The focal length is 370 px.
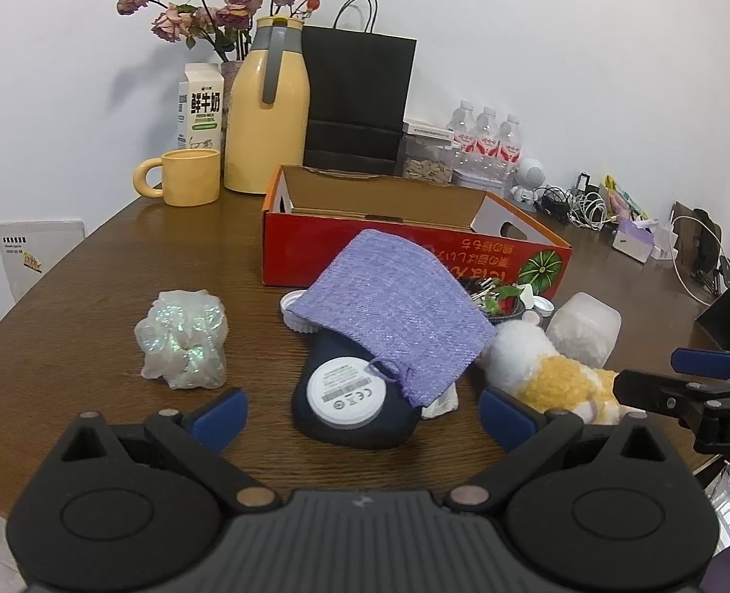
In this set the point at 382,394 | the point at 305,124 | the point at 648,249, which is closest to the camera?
the point at 382,394

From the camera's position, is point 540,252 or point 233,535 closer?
point 233,535

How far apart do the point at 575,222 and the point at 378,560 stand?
1014 millimetres

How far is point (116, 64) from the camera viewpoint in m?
0.61

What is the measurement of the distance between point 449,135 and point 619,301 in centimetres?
44.8

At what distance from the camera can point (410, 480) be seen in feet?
0.60

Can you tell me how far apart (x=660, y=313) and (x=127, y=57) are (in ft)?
4.02

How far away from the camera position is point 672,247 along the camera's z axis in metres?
0.74

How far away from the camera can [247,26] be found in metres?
0.50

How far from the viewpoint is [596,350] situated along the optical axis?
275 mm

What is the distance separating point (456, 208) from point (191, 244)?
1.309 feet

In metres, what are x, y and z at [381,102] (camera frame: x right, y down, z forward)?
(0.033, -0.388, 0.661)

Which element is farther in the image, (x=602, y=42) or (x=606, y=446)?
(x=602, y=42)

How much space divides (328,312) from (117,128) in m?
0.86

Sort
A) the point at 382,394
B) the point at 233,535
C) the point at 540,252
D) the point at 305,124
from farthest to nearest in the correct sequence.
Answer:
1. the point at 305,124
2. the point at 540,252
3. the point at 382,394
4. the point at 233,535

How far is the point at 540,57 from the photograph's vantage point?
71.4 cm

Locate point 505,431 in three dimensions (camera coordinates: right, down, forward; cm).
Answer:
(4.8, 4.6, 11.3)

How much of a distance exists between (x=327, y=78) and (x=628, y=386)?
2.348ft

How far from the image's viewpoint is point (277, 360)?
0.25 meters

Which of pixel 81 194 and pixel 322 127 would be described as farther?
pixel 81 194

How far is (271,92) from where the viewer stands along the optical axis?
48.3 centimetres

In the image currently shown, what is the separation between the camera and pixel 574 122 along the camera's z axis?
0.81m

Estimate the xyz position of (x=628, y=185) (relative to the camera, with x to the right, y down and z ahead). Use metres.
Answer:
(0.846, -0.359, 0.911)
